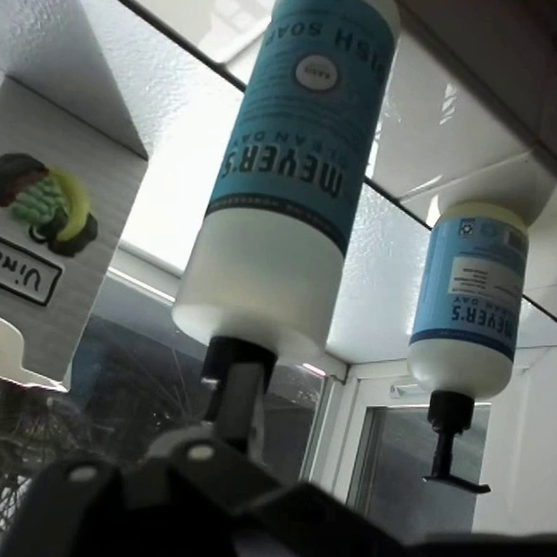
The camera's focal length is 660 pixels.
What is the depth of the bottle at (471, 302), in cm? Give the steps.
True size ~ 17.9 cm
Opposite edges: (437, 480), (490, 204)
Size in the image = sqrt((490 - 437)**2 + (480 - 204)**2) = 281 px
Distance = focal length * true size / size in the image = 660 * 17.9 / 281 = 42.0 cm
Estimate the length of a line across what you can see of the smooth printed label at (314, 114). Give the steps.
True size ~ 5.8 cm
Opposite edges: (245, 94), (374, 131)
Size in the image = sqrt((374 - 245)**2 + (131 - 94)**2) = 134 px
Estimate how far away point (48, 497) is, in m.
0.101
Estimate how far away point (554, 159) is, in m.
0.393
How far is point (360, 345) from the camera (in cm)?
75.2
